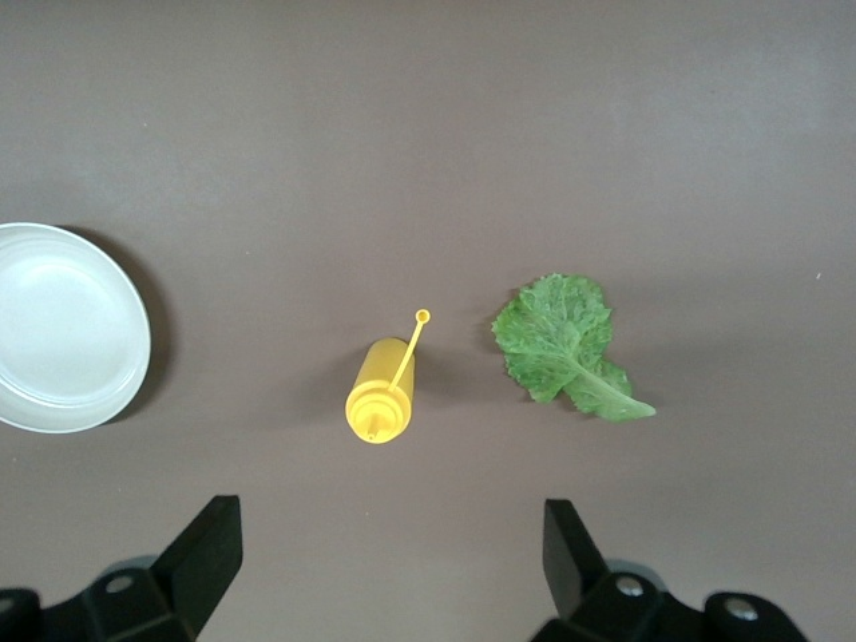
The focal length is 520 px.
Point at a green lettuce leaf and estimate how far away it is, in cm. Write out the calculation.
Location: (554, 331)
Opposite edges: (533, 283), (591, 412)
Span in pixels = √((591 − 533)² + (412 − 283)²) = 141 px
Actual span ≈ 13.9 cm
Distance from the camera = focal length × actual span ÷ span in pixels = 520 × 13.9 ÷ 141 = 51.3 cm
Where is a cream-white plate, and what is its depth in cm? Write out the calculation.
Location: (75, 340)
Opposite edges: (75, 234), (75, 431)
Span in pixels = 431 − 234 = 197 px
Actual span ≈ 18.9 cm
Distance from the camera = focal length × actual span ÷ span in pixels = 520 × 18.9 ÷ 197 = 49.9 cm
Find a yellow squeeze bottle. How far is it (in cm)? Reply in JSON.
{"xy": [379, 407], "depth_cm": 36.1}
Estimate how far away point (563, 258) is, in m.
0.495
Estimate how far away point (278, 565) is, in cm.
55.6
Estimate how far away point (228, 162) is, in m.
0.470
